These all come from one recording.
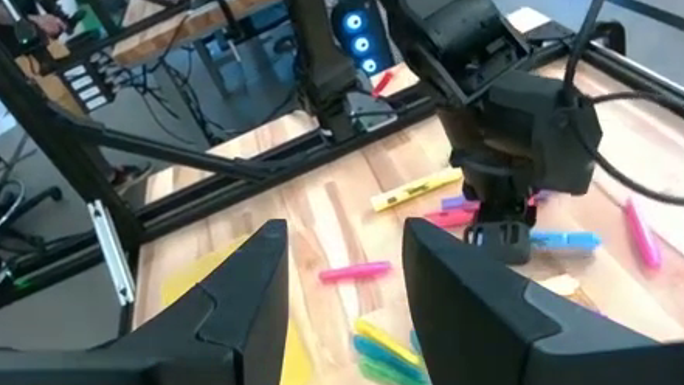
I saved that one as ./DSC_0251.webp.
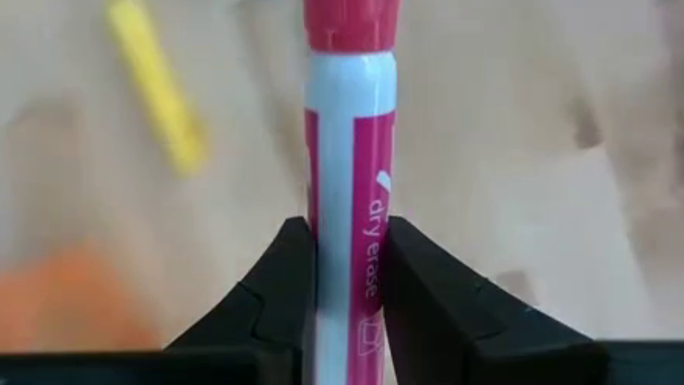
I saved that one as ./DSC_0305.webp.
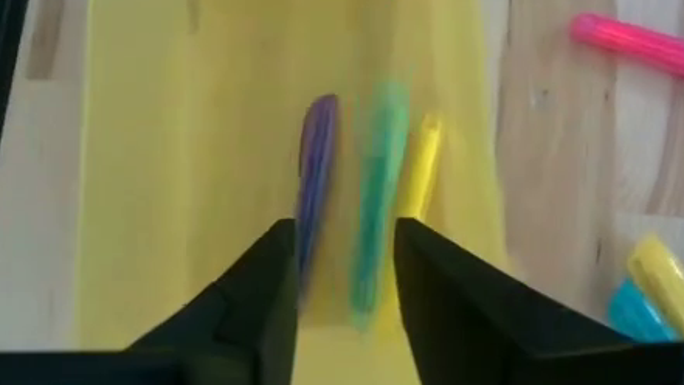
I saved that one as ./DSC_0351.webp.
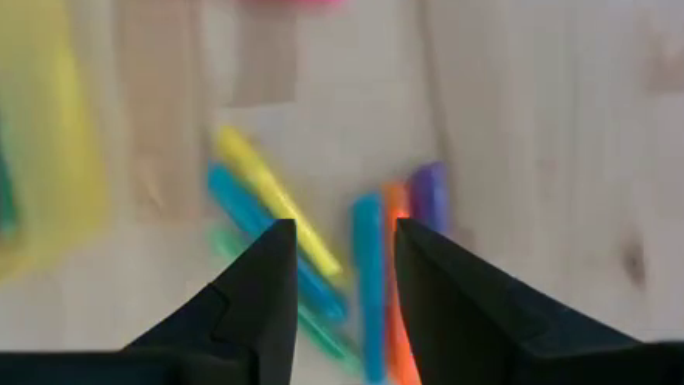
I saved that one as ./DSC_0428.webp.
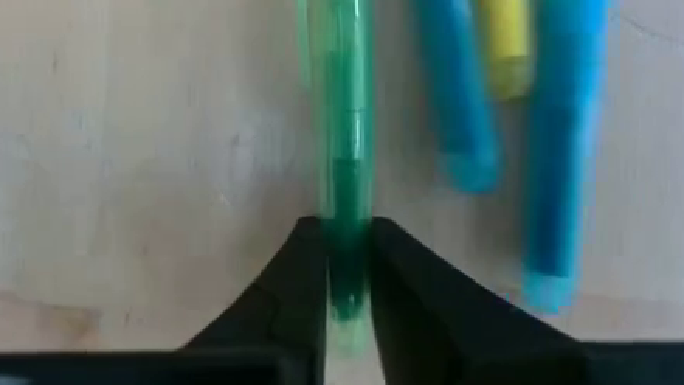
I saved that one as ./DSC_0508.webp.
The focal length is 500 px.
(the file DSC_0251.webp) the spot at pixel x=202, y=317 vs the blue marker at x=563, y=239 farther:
blue marker at x=563, y=239
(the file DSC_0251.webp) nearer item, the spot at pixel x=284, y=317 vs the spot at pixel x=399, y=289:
spot at pixel x=284, y=317
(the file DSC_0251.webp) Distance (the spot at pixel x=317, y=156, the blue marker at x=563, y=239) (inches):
15
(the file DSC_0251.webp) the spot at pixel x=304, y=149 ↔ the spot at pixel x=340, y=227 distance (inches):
7
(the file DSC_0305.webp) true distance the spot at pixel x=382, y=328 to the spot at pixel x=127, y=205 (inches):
7
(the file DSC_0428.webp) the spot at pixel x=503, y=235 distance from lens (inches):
9
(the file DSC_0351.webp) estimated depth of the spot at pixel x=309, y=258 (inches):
8
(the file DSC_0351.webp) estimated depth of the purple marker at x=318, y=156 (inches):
8
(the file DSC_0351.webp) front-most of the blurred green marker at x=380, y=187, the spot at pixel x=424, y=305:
spot at pixel x=424, y=305
